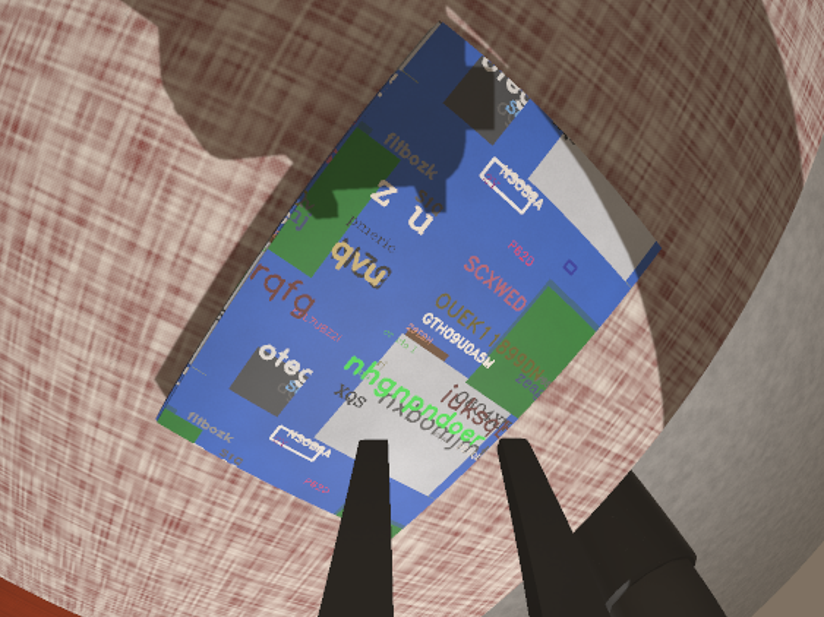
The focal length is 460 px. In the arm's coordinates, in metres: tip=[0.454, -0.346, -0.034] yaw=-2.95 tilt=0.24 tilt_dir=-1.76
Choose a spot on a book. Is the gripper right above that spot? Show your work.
Book: at (413, 290)
Spot straight below the gripper: (400, 332)
Gap right in the picture ≈ 0.004 m
Gap up in the picture ≈ 0.016 m
Picture right, in the arm's axes = (cos(yaw), sin(yaw)) = (cos(-2.95), sin(-2.95)) = (-0.982, -0.190)
Picture up, in the arm's axes = (-sin(yaw), cos(yaw)) = (0.190, -0.982)
Move = gap right × picture right + gap up × picture up = 0.004 × (-0.982, -0.190) + 0.016 × (0.190, -0.982) = (-0.001, -0.016) m
New position = tip + move = (0.454, -0.346) + (-0.001, -0.016) = (0.453, -0.362) m
Distance to move = √((-0.001)² + (-0.016)²) = 0.016 m
Lined up (within 0.02 m)? 0.016 < 0.02, so yes
